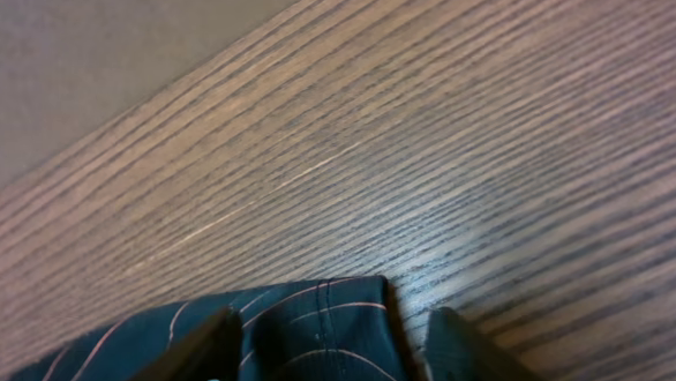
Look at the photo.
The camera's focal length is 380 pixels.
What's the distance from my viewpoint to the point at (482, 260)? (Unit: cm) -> roughly 11cm
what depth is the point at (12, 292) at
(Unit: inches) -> roughly 7in
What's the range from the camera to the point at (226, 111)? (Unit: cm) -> roughly 16cm
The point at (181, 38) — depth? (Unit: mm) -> roughly 165mm
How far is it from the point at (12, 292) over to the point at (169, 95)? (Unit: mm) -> roughly 114mm
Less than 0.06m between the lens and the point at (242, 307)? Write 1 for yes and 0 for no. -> 0
